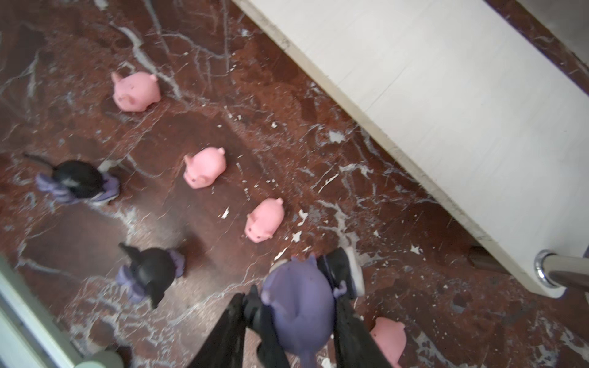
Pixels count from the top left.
<question>depth check: the spot at pixel 86,165 vs the spot at pixel 133,118, which is farther
1. the spot at pixel 133,118
2. the spot at pixel 86,165</question>
<answer>1.</answer>
<question>Depth reading at the spot at pixel 303,82?
1. 267 millimeters
2. 189 millimeters</question>
<answer>1.</answer>
<question>is the spot at pixel 141,266 more distant from the lens than the spot at pixel 338,82
1. No
2. Yes</question>
<answer>1.</answer>
<question>Report the depth value at the spot at pixel 425,91.
1. 122 millimeters
2. 205 millimeters</question>
<answer>2.</answer>
<question>Need depth of the spot at pixel 288,213 from the camera.
1. 239 millimeters
2. 123 millimeters</question>
<answer>1.</answer>
<question>Kindly provide the distance between the spot at pixel 425,91 and the spot at pixel 133,118.
1. 317 millimeters
2. 175 millimeters</question>
<answer>1.</answer>
